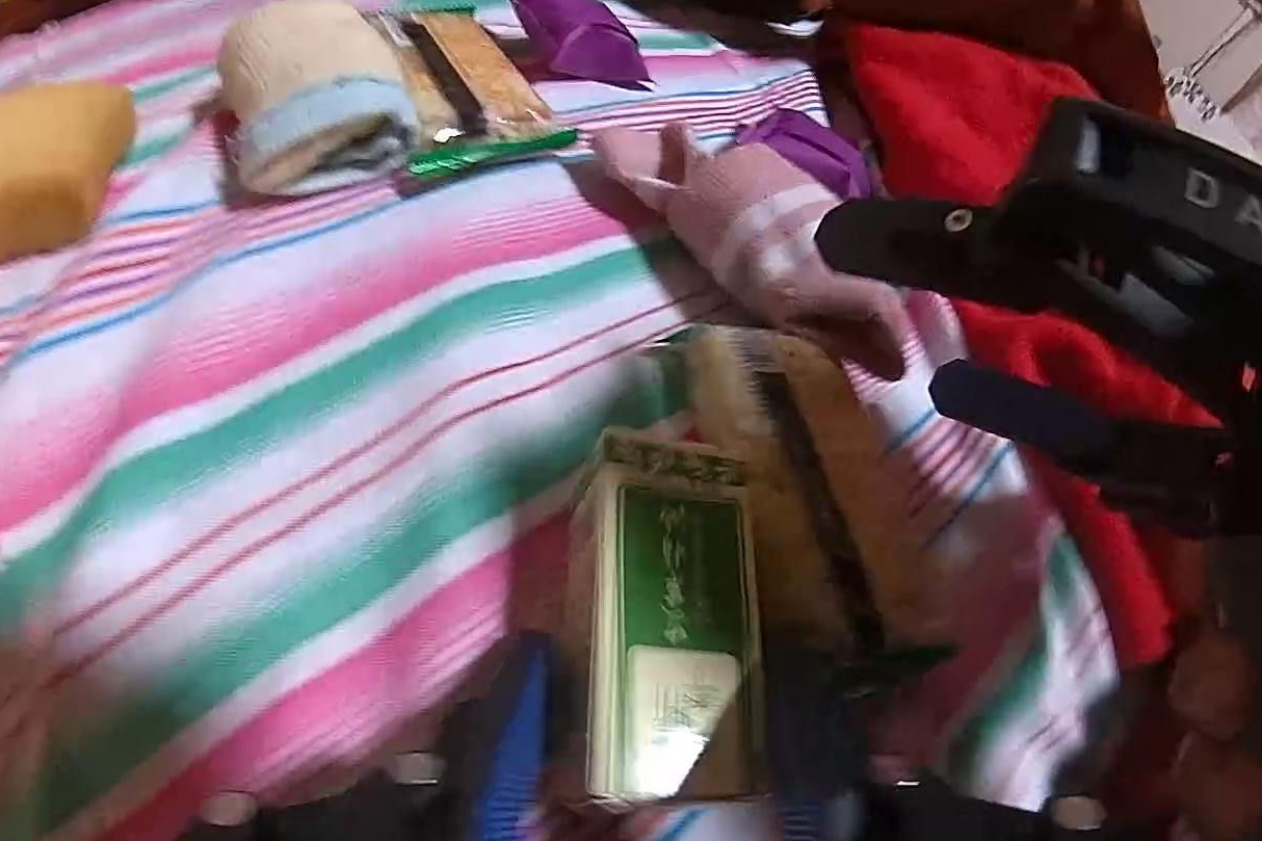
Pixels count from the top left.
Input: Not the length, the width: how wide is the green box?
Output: 3.1 centimeters.
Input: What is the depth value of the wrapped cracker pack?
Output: 14.4 centimeters.
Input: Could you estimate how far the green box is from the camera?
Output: 10.5 centimeters.
